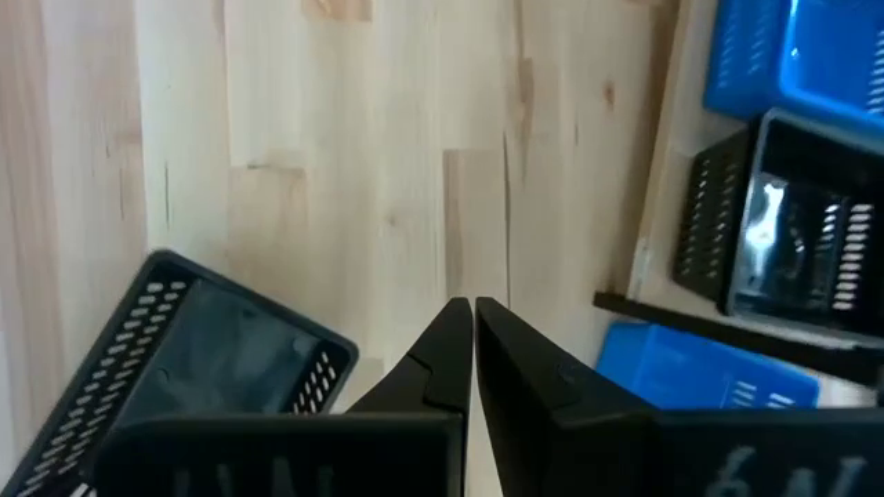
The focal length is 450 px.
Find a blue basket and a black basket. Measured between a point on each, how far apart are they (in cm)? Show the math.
Blue basket: at (677, 367), depth ≈ 30.3 cm
Black basket: at (781, 221), depth ≈ 30.7 cm
Offset across the image ≈ 12.4 cm
Depth offset = 30.7 - 30.3 = 0.4 cm
Distance = √(offset across the image² + depth offset²) = √(12.4² + 0.4²) = 12.4 cm
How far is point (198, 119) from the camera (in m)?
0.257
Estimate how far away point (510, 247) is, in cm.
30.6
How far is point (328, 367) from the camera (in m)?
0.237
